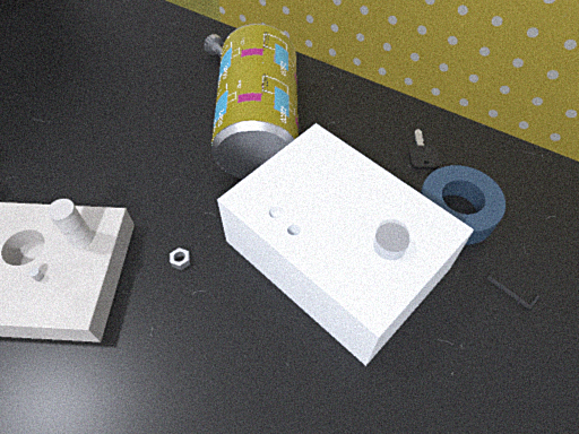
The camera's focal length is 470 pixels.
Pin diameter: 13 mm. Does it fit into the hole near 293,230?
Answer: no
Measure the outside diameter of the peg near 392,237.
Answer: 21 mm
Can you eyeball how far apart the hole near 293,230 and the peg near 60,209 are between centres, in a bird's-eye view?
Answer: 148 mm
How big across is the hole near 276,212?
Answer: 10 mm
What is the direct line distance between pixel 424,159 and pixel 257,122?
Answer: 150 mm
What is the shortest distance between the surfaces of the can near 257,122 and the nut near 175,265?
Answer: 71 mm
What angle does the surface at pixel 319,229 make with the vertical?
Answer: 90°
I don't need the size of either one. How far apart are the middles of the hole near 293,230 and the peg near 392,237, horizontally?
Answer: 60 mm
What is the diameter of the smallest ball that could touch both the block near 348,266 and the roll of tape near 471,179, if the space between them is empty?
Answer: 16 mm
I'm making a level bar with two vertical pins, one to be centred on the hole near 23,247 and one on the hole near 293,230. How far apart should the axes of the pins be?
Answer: 186 mm
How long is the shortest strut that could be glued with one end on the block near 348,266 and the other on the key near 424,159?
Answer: 59 mm
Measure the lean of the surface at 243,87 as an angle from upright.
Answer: 77°
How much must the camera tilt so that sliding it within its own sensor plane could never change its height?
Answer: 34°
